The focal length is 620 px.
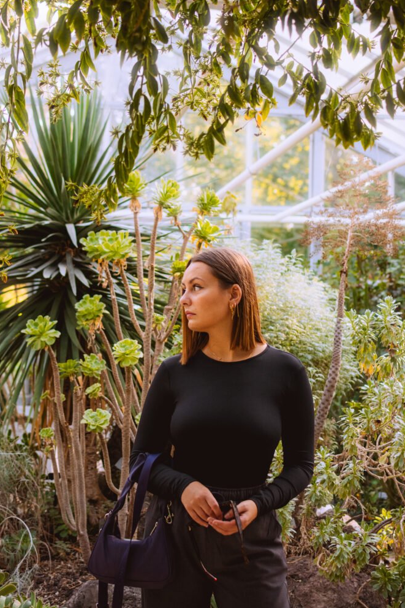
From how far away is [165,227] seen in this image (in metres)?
4.17

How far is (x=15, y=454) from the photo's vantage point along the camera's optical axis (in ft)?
11.3

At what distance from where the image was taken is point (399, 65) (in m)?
3.73

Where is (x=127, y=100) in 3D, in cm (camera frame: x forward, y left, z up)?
(129, 16, 42)

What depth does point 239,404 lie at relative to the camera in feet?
5.29

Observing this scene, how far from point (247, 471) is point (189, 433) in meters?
0.19

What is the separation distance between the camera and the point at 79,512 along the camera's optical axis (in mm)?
3025

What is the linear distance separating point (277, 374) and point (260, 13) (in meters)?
0.90

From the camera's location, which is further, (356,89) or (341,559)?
(356,89)

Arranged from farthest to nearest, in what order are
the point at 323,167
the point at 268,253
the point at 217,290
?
1. the point at 323,167
2. the point at 268,253
3. the point at 217,290

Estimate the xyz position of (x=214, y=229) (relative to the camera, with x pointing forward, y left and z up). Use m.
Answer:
(2.78, -0.05, 0.33)

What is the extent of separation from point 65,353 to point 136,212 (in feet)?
3.56

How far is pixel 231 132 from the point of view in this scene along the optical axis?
33.7 ft

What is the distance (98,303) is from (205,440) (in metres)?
1.26

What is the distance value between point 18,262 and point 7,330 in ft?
1.38

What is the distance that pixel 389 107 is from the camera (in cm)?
127

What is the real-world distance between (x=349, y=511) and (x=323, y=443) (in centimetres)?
96

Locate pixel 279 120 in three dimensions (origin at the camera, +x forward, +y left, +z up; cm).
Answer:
(897, -111, 266)

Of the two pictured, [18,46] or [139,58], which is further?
[18,46]

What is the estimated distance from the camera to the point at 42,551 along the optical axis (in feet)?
11.5

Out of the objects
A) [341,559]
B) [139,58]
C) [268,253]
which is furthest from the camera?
[268,253]

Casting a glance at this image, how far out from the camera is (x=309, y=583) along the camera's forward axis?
2828 millimetres

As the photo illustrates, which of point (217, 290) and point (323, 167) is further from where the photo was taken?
point (323, 167)
